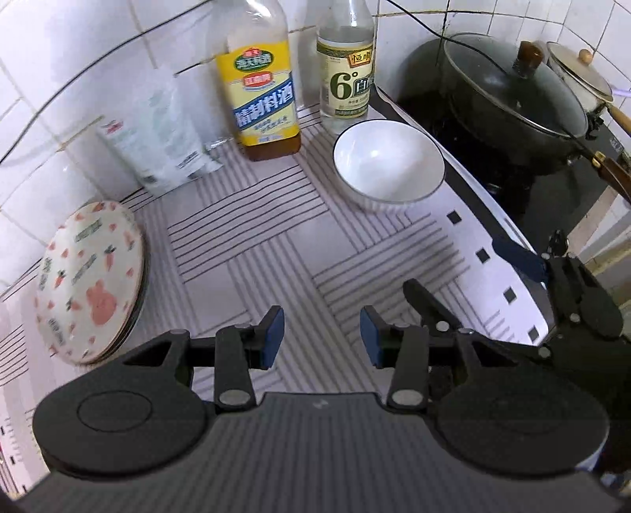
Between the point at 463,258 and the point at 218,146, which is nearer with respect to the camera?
the point at 463,258

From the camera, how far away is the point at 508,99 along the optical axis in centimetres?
37.8

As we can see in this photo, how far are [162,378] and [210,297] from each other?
0.801 ft

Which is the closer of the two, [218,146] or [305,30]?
[305,30]

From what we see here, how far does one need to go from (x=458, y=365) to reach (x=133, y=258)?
1.075ft

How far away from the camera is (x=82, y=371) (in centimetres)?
25.3

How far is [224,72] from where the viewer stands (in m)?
0.245

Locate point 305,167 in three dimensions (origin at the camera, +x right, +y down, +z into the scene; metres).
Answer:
(-0.015, -0.098, 0.361)

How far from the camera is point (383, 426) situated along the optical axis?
5.1cm

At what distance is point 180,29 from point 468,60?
414 millimetres

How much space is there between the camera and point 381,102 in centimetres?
41.6

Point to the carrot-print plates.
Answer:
(89,282)

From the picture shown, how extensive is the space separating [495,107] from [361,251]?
249mm

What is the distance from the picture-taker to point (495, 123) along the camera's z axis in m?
0.306

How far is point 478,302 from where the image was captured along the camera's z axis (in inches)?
10.91

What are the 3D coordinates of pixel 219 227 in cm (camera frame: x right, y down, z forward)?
(-11.3, -2.1, 32.9)

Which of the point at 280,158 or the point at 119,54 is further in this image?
the point at 280,158

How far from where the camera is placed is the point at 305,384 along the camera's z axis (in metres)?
0.252
